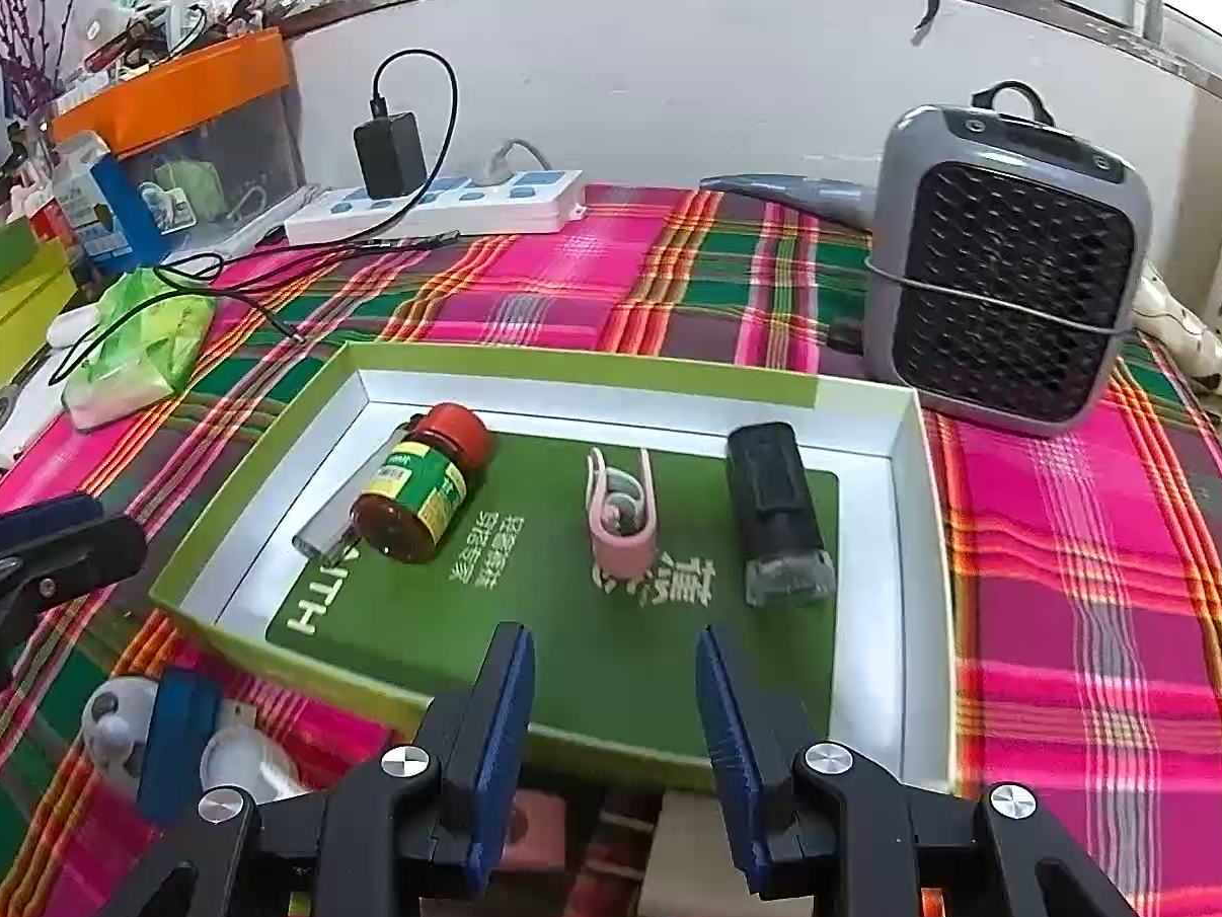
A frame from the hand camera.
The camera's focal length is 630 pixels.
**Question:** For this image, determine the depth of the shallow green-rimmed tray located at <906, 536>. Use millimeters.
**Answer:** approx. 196 millimeters

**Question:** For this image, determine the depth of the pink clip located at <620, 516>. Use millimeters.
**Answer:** approx. 206 millimeters

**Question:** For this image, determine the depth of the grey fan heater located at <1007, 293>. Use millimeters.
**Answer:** approx. 196 millimeters

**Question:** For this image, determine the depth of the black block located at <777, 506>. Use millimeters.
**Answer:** approx. 189 millimeters

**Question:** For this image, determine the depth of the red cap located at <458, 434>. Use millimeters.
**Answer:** approx. 218 millimeters

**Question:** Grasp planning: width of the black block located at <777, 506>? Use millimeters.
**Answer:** approx. 26 millimeters

